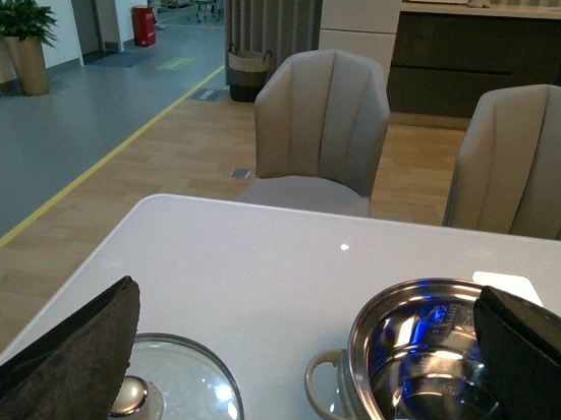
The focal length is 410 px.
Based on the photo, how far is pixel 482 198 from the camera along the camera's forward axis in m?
1.14

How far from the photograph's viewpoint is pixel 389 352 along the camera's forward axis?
413 millimetres

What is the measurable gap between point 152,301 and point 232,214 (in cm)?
27.1

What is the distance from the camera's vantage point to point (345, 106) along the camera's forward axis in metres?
1.31

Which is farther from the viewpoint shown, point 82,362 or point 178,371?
point 178,371

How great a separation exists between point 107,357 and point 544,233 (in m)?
1.30

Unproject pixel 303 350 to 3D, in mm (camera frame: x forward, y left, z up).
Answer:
(526, -30, -181)

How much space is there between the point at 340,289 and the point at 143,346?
29.9 centimetres

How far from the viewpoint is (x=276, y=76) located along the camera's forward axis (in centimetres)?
131.2

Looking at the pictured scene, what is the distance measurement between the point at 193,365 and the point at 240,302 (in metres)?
0.13

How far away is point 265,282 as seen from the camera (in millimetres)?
641

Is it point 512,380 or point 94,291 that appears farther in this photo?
point 94,291

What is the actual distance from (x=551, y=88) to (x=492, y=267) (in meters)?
0.62

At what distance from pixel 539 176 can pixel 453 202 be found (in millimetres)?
223

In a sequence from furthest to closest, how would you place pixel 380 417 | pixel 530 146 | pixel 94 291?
pixel 530 146
pixel 94 291
pixel 380 417

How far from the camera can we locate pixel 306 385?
35.6 centimetres

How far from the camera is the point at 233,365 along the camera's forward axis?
502 millimetres

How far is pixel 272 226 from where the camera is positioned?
782 mm

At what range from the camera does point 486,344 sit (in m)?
0.10

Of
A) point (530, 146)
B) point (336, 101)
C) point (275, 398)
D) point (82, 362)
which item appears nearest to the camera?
point (82, 362)

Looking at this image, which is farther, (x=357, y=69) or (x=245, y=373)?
(x=357, y=69)

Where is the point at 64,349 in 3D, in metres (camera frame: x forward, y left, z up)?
(0.071, 0.038, -0.025)

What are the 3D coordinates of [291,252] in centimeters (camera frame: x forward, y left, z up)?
(71.1, -1.9, -7.4)
